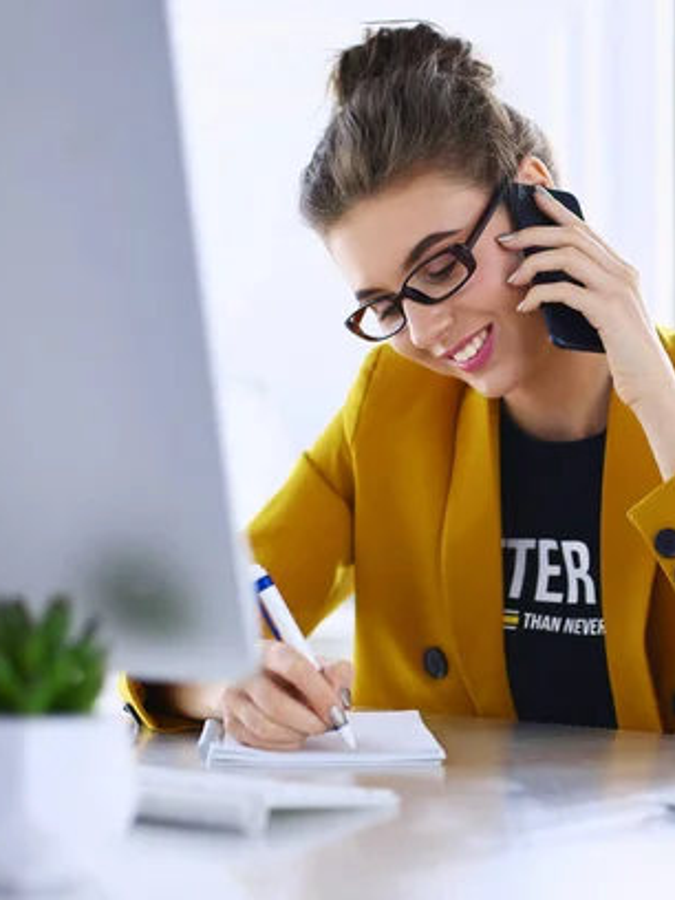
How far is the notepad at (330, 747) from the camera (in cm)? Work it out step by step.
Opposite edges: (198, 744), (434, 735)
Physical span ~ 14.5 cm
Span in the image = sqrt((434 - 198)**2 + (744 - 735)**2) = 236 px
Focal length ~ 2890 px
Depth = focal length * physical span / span in the image = 2890 * 14.5 / 236 = 177.6 cm
